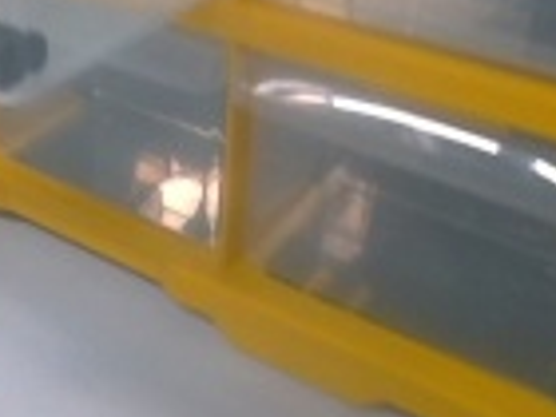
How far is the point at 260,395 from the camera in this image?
27.8cm

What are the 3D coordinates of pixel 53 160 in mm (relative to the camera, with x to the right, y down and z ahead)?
(-87, -18, 327)

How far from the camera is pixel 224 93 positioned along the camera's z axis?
0.853 feet

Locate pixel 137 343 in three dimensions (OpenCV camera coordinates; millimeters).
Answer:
(-48, 46, 293)

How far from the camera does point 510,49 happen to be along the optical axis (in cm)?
21.1

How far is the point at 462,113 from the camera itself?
0.218 m

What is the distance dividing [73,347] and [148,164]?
0.067m

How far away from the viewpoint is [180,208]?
0.987 feet

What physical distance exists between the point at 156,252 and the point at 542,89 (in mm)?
148

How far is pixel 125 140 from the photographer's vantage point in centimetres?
30.1

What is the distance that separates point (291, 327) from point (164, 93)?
85 millimetres

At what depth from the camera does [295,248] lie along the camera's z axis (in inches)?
11.01

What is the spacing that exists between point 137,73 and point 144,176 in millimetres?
41

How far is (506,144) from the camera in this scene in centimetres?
21.5

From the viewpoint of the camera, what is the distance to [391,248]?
25.9 cm

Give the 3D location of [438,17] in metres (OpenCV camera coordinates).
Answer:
(0.040, -0.048, 0.217)
